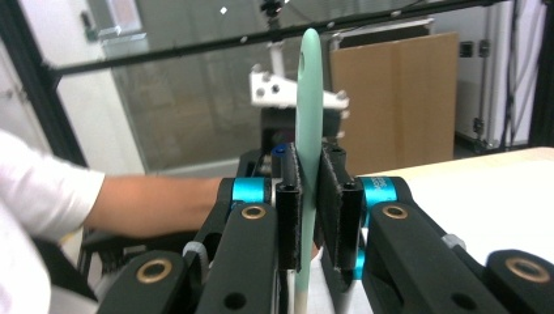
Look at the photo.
Prompt: From the camera, how far is the spot at pixel x=165, y=155? (in meters)
Response: 2.71 m

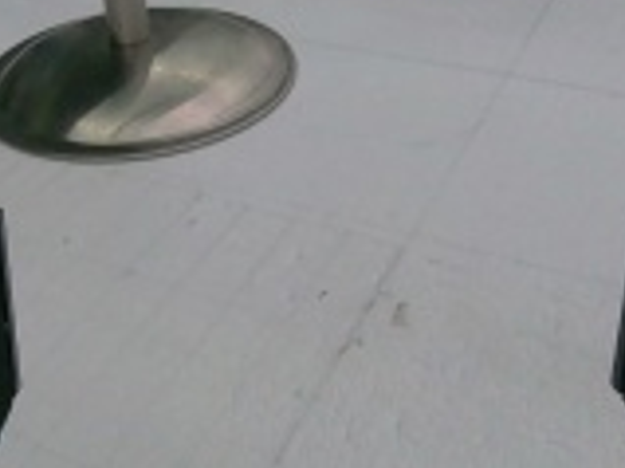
Prompt: From the camera, how far is the spot at pixel x=465, y=171? (in meters)
Response: 0.32 m

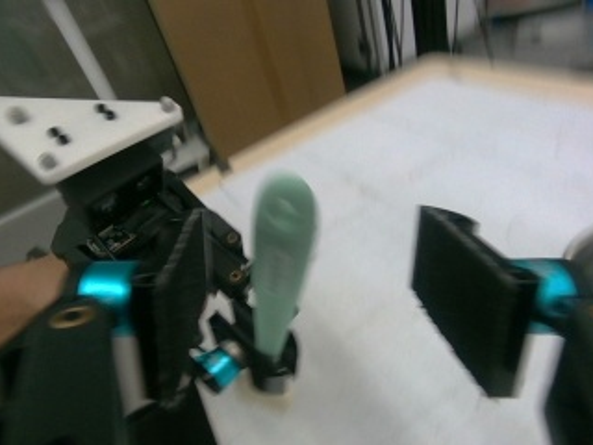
Prompt: From the camera, how far is the spot at pixel x=521, y=38? (in meters)
Response: 2.45 m

